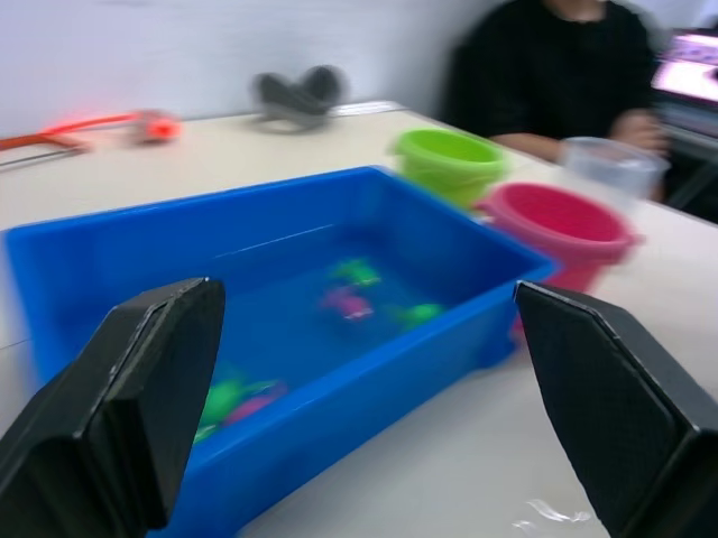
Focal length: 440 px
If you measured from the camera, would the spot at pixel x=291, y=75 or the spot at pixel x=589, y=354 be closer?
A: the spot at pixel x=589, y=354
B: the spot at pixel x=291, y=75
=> A
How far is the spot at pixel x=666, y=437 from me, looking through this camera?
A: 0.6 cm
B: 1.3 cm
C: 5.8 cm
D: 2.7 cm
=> C
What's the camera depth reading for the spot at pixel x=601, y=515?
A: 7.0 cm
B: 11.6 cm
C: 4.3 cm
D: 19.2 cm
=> A
